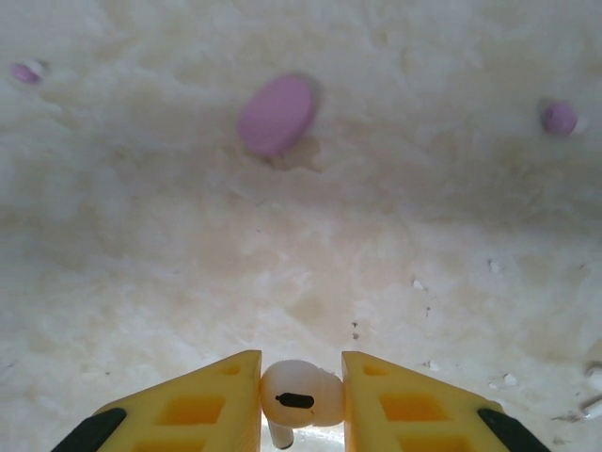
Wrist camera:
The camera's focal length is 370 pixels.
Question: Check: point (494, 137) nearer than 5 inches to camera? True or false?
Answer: false

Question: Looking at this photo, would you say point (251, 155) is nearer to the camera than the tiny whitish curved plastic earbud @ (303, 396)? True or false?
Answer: false

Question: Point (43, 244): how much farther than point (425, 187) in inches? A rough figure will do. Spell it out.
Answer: two inches

